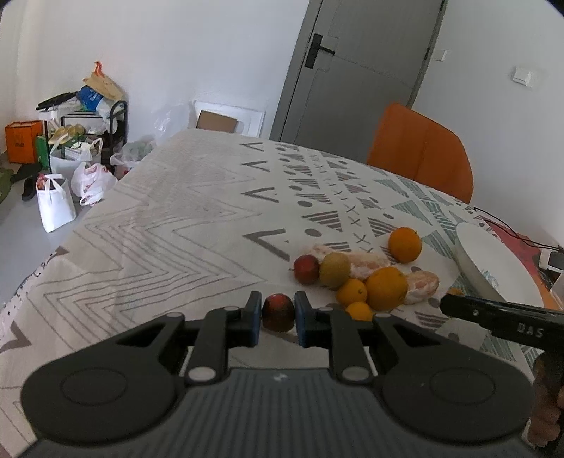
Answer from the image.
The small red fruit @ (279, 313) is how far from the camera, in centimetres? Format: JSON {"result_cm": 13.1}
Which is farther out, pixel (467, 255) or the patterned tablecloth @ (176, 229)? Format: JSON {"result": "pixel (467, 255)"}
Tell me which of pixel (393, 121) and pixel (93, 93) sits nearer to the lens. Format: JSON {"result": "pixel (393, 121)"}
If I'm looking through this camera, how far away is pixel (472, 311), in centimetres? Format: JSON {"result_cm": 16.7}
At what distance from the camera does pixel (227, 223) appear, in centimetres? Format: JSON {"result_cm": 25.2}
